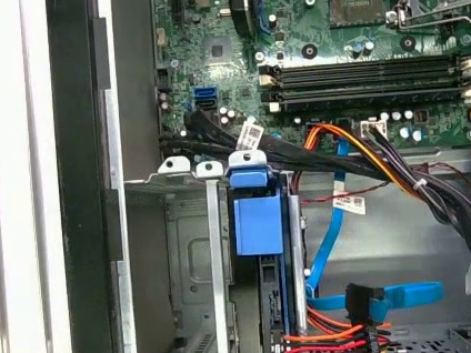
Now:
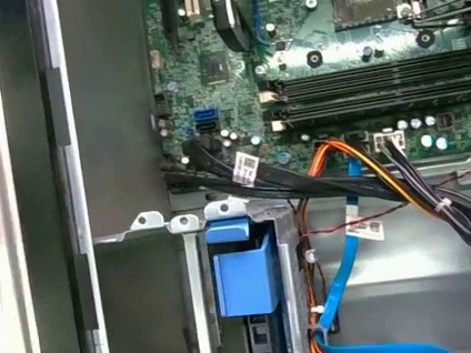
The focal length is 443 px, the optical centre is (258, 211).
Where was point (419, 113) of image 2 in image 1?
[399, 108]
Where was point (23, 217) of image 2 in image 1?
[61, 150]
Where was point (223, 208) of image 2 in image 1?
[246, 157]
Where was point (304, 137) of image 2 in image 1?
[297, 120]
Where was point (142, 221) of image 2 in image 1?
[169, 165]
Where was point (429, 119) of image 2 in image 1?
[408, 113]
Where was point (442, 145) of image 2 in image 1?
[417, 138]
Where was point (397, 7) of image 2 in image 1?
[385, 13]
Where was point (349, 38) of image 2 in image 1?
[341, 36]
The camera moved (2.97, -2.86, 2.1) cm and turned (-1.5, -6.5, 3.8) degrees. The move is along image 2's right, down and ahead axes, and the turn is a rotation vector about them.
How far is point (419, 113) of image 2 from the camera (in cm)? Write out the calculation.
In image 1: (399, 108)
Lens distortion: small
Corrected for the turn = (399, 108) rotated by (1.5, 6.5, -3.8) degrees = (450, 80)
Shift in y = 80 - 113 = -33 px
Pixels from centre = 80 - 211 = -131 px
Depth = (focal length * move down - pixels from centre * move ahead) / shift = (443 * (-2.86) - (-131) * 2.1) / (-33) = (-1266.98 - (-275.1)) / (-33) = -991.88 / (-33) = 30.1 cm
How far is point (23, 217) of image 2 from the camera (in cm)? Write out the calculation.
In image 1: (61, 150)
Lens distortion: small
Corrected for the turn = (61, 150) rotated by (1.5, 6.5, -3.8) degrees = (114, 152)
Shift in x = 114 - 23 = 91 px
Pixels from centre = 114 - 258 = -144 px
Depth = (focal length * move right - pixels from centre * move ahead) / shift = (443 * 2.97 - (-144) * 2.1) / 91 = (1315.71 - (-302.4)) / 91 = 1618.11 / 91 = 17.8 cm
